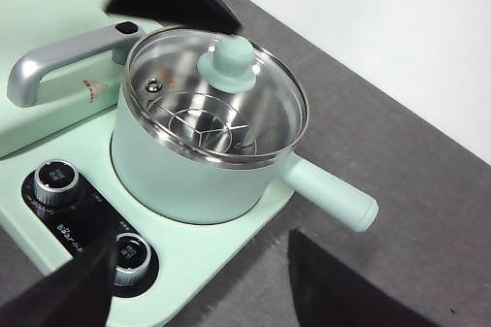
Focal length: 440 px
1. Would the dial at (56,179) sit on the left once the photo is rotated through 180 degrees?
no
2. Would denying that the dial is to the right of the lid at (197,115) be a mistake?
no
3. Suppose the photo is turned upside down. Does the lid end up nearer the bottom than the dial?
yes
